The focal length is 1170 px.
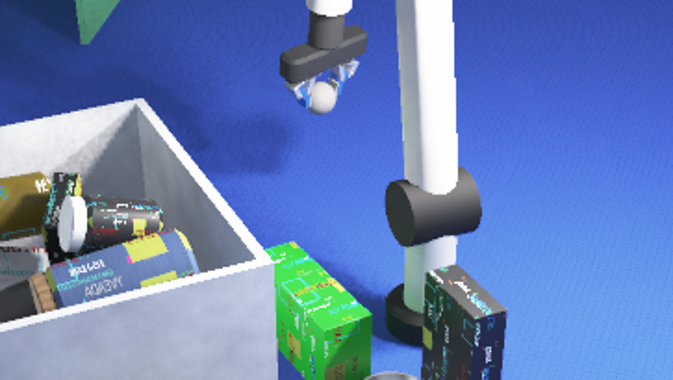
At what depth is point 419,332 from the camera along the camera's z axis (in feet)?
4.279

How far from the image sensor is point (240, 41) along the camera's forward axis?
6.921 feet

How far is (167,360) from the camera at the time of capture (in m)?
1.062

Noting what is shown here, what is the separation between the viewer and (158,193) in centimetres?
136.4

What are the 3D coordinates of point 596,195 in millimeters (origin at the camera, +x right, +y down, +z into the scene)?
(345, 9, 1615)

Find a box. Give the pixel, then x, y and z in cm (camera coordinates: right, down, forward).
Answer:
(319,323), at (-1.7, 13.7, 120.0)

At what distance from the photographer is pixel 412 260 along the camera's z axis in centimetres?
129.1

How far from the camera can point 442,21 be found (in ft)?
3.897

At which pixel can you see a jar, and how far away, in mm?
(106,221), 1150 mm

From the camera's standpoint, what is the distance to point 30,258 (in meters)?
1.315

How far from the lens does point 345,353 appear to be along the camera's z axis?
121.9cm
